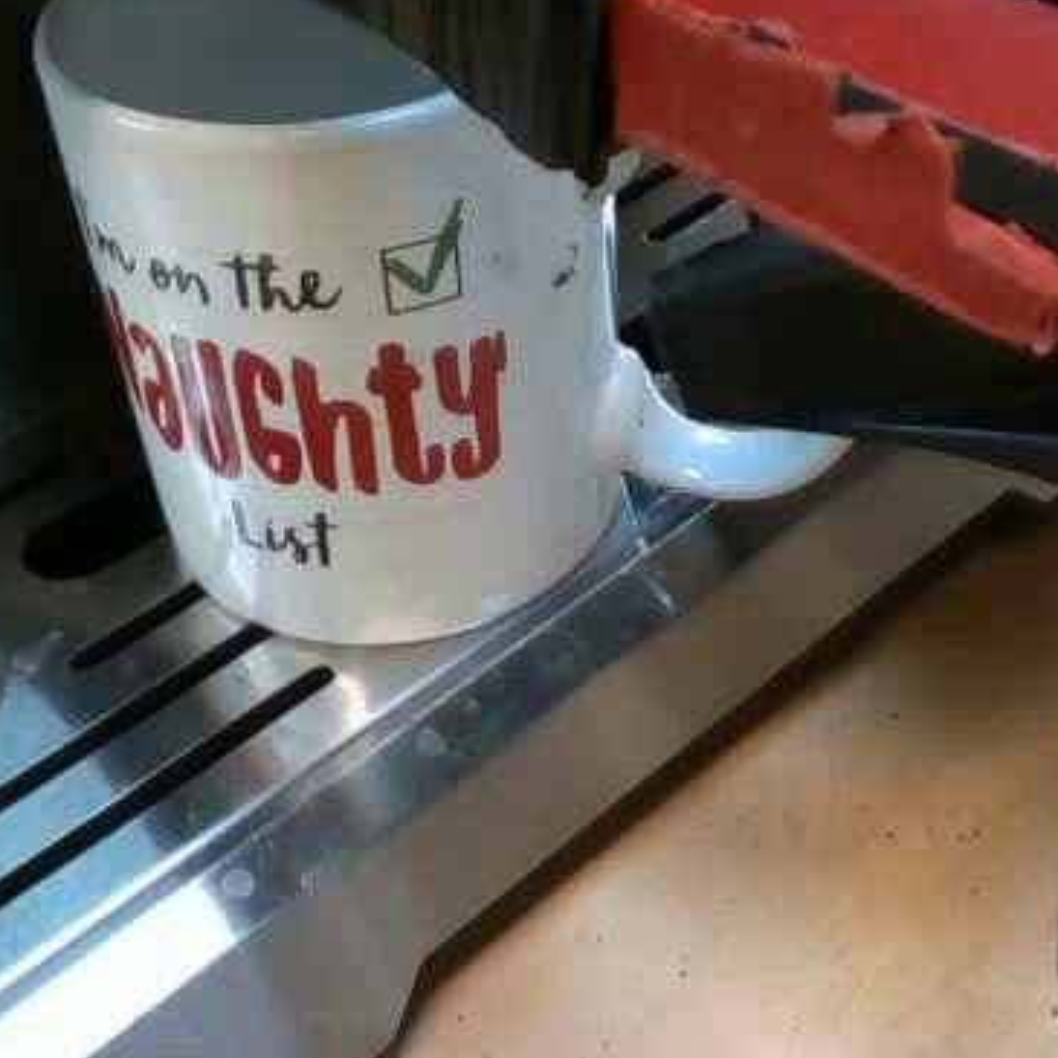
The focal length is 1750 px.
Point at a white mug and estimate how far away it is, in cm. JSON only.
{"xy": [392, 404], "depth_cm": 25.8}
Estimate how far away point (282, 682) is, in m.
0.284
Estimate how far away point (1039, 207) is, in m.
0.122
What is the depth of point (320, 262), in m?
0.241
